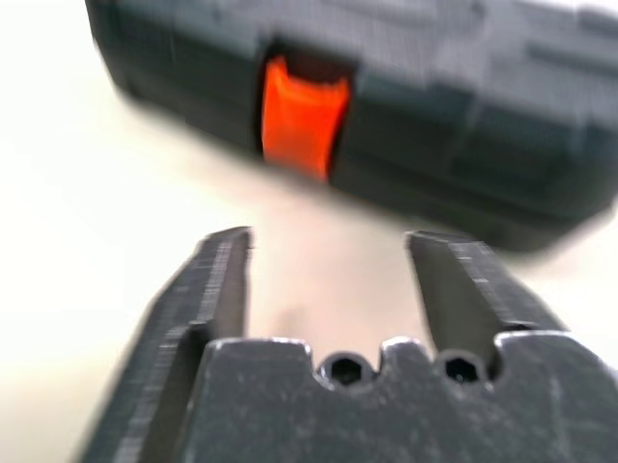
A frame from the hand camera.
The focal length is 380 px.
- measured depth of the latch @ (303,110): 127 millimetres
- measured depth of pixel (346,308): 127 millimetres
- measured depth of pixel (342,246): 147 millimetres
